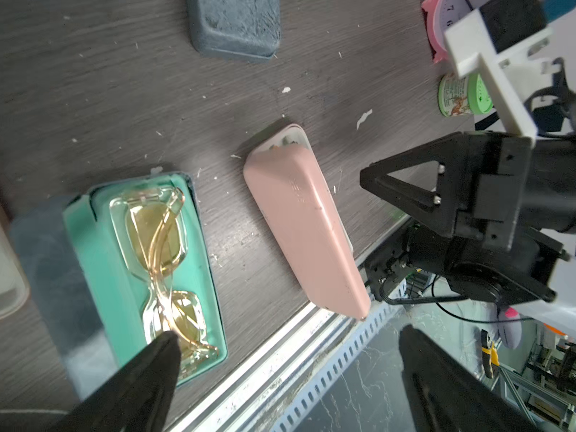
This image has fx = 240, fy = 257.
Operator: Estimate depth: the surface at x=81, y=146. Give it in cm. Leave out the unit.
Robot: 15.7
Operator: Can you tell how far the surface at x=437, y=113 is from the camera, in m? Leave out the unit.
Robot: 0.375
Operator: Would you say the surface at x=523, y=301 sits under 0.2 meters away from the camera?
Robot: No.
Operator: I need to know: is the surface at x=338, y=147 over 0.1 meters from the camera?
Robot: Yes.
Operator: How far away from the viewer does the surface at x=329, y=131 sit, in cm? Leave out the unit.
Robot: 26.7
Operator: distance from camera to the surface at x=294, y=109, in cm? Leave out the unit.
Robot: 23.9
